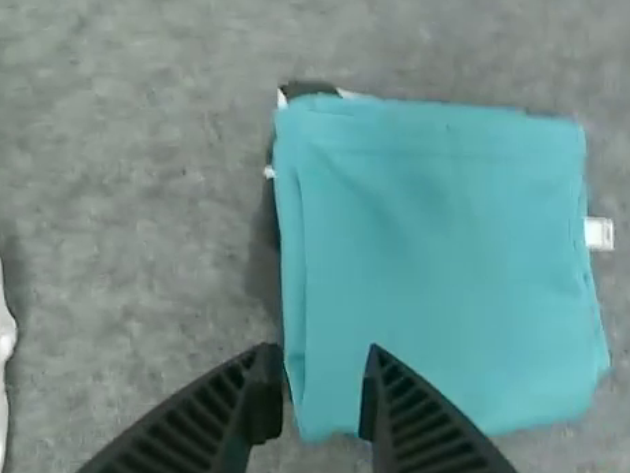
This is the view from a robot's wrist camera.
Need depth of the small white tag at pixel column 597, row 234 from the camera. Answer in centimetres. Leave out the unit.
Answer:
31.2
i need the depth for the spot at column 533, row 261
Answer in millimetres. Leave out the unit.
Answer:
298
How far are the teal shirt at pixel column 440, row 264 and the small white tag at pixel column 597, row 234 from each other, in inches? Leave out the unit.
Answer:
3.4
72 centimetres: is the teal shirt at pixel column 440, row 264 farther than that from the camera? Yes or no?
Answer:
no
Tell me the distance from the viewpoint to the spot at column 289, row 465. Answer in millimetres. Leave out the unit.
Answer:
302
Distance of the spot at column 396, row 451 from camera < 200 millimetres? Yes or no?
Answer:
yes
